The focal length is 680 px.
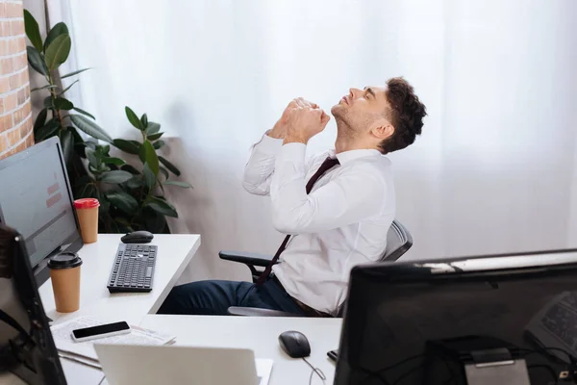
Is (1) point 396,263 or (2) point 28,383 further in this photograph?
(2) point 28,383

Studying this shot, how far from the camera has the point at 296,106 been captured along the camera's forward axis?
7.37 ft

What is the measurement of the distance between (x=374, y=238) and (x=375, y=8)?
1.29 m

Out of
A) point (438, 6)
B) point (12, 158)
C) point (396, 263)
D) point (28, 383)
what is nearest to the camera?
point (396, 263)

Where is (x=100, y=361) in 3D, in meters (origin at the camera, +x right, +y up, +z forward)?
(-0.37, -0.34, 1.35)

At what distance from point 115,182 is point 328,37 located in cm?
113

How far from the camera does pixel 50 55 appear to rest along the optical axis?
2850mm

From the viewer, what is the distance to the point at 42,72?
2.88 meters

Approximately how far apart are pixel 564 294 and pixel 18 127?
2.08m

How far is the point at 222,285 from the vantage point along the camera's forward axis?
92.7 inches

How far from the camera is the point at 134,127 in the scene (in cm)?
320

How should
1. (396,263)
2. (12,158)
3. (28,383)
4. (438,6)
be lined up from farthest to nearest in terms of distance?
(438,6) → (12,158) → (28,383) → (396,263)

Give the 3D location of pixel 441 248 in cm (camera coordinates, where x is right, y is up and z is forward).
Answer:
(73, -27, 320)

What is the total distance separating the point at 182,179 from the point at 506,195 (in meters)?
1.52

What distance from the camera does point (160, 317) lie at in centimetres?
180

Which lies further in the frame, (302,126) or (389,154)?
(389,154)

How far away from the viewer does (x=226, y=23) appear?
3.02 m

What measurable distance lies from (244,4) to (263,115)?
50 centimetres

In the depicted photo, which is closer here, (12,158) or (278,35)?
(12,158)

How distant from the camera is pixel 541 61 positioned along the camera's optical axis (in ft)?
9.64

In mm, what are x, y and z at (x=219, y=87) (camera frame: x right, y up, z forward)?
(-314, 482, 3092)

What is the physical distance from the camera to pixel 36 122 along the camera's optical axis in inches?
118

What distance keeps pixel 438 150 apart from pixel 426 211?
30cm
